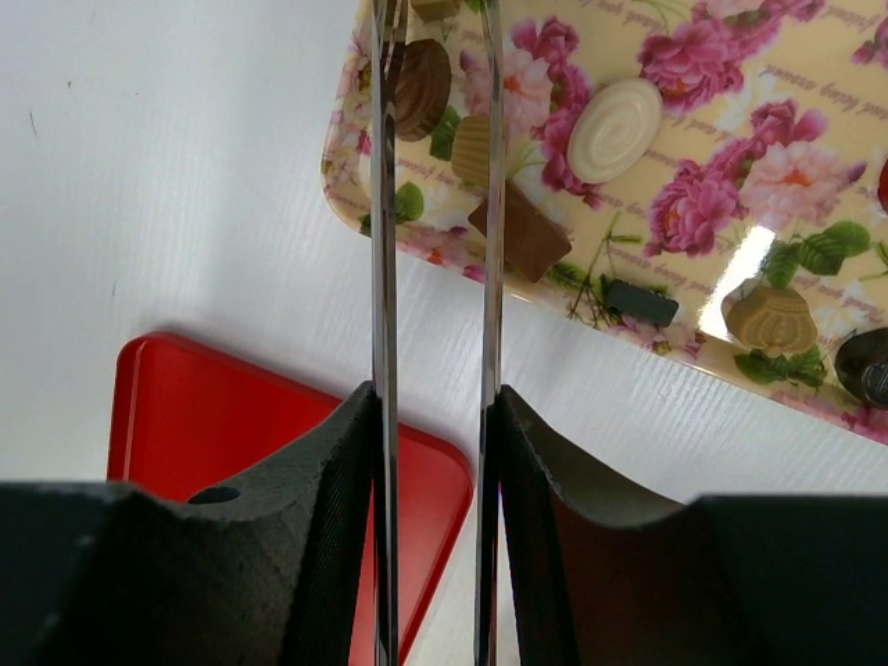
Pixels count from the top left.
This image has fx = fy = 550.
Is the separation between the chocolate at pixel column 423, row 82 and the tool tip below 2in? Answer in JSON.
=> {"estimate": false}
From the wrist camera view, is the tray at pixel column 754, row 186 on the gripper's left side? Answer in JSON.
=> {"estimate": false}
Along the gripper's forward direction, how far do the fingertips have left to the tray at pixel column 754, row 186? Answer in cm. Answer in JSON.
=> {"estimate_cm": 8.2}
